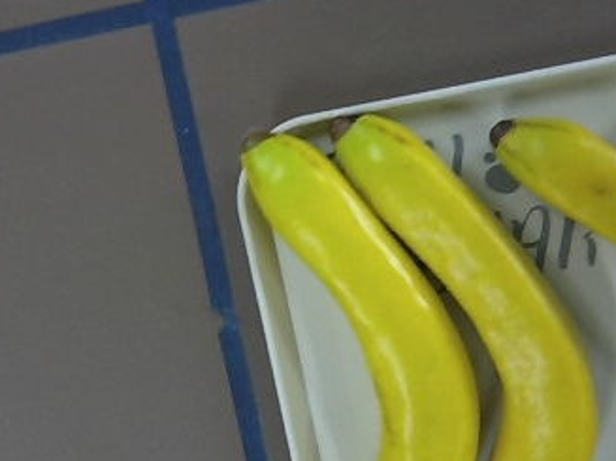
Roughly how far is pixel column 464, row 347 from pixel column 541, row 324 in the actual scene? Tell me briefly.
About 32 mm.
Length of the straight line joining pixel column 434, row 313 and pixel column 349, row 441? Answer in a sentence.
I get 80 mm.
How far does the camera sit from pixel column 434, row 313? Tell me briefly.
Close to 344 mm.
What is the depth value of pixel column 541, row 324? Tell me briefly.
342 mm from the camera.
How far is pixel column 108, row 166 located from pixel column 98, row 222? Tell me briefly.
Around 25 mm.
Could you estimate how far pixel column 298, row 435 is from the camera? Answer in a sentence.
It's about 376 mm away.
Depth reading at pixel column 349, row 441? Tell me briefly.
Somewhere near 387 mm.
